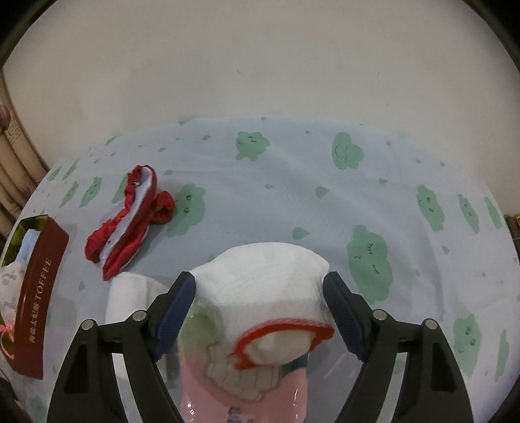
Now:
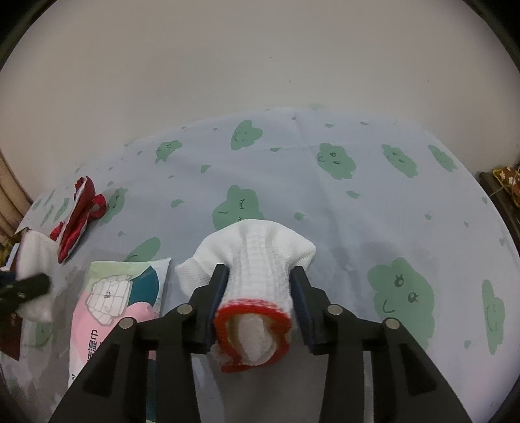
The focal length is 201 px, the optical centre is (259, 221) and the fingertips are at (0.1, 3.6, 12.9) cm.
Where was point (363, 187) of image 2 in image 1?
[451, 242]
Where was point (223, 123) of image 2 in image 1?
[313, 126]
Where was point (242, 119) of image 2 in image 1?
[338, 129]
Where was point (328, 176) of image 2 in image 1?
[428, 226]
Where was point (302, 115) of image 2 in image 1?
[394, 141]
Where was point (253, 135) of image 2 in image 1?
[354, 155]
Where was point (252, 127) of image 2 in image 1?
[352, 143]
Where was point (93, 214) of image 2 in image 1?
[154, 218]
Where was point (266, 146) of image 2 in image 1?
[371, 174]
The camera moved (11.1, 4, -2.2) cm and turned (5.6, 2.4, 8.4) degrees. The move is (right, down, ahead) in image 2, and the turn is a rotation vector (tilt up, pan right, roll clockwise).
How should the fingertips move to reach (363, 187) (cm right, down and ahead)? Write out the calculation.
Match in image 1: (451, 242)
Lens distortion: too large to triangulate
Depth by eye ≈ 17.6 cm
Right of the camera ≈ 10.2 cm
Down from the camera ≈ -3.3 cm
Offset = (right, down, depth) - fingertips = (10.2, -3.3, 17.6) - (0.1, 3.6, 12.9) = (10.1, -6.9, 4.7) cm
Between the fingers? no
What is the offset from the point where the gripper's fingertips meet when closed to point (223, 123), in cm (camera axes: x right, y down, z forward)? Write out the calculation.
Match in image 1: (313, 126)
Lens distortion: too large to triangulate
Depth by eye ≈ 30.0 cm
Right of the camera ≈ -5.9 cm
Down from the camera ≈ -16.1 cm
Offset = (right, down, depth) - fingertips = (-5.9, -16.1, 30.0) - (0.1, 3.6, 12.9) = (-6.0, -19.7, 17.1) cm
Between the fingers? no
